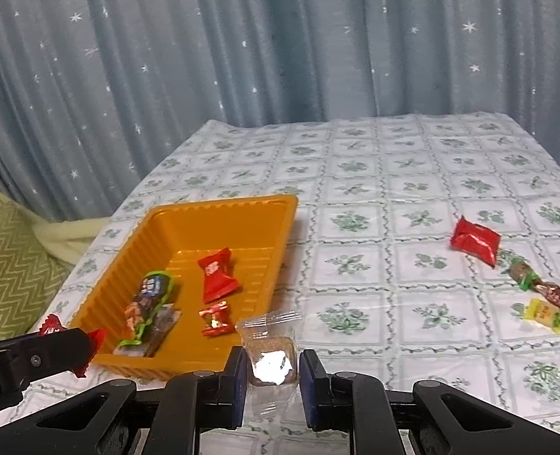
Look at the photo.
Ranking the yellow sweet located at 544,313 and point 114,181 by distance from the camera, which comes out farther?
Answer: point 114,181
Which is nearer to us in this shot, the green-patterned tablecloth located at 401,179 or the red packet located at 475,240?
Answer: the red packet
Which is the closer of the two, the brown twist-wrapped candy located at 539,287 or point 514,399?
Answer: point 514,399
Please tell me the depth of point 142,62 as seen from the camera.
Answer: 0.931 m
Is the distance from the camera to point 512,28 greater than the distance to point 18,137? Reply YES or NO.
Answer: NO
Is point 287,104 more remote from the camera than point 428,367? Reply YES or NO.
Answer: YES
